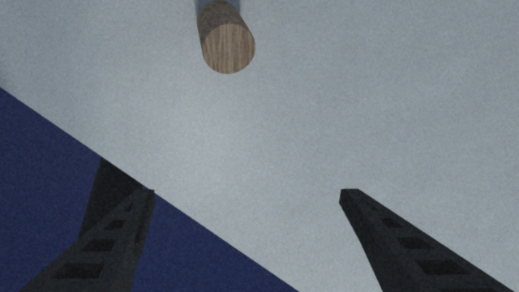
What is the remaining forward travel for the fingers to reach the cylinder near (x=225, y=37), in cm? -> 14.0 centimeters
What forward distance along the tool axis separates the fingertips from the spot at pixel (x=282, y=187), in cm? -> 24.9 centimeters
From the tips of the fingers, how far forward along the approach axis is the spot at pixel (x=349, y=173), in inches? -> 10.1 inches
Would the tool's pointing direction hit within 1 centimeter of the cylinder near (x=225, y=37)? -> no
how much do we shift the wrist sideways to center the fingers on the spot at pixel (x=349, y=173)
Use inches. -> 5.8 inches right
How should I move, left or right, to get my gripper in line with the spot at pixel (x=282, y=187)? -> right
